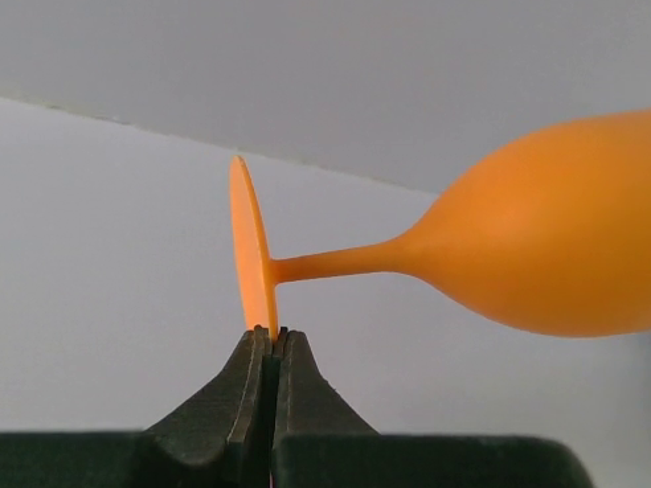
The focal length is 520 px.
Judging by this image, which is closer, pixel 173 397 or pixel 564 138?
pixel 564 138

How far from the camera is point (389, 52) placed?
0.385m

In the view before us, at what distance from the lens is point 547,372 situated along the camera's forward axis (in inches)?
17.58

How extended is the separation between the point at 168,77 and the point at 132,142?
60mm

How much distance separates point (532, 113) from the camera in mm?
441

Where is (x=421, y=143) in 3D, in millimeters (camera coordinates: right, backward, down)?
(82, -459, -86)

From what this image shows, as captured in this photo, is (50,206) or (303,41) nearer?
(50,206)

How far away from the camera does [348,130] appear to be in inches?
17.33

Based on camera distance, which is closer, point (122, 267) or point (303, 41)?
point (122, 267)

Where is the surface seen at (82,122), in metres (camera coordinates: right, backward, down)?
(-0.189, -0.399, -0.095)

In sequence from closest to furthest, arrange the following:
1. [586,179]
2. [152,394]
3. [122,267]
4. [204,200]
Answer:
1. [586,179]
2. [152,394]
3. [122,267]
4. [204,200]

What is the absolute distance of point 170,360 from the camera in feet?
1.056

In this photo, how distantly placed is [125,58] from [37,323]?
0.639 ft

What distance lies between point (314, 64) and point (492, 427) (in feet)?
0.998

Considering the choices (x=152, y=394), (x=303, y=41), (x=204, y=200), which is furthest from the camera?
(x=204, y=200)

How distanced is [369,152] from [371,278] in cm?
11.5

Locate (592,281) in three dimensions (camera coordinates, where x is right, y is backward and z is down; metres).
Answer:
(0.069, -0.137, 0.010)

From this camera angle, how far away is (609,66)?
1.339 feet

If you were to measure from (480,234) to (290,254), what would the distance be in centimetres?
27.0

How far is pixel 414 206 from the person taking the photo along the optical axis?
49.3 centimetres

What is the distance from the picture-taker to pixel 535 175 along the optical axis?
14.5 centimetres

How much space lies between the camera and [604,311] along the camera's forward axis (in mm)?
141
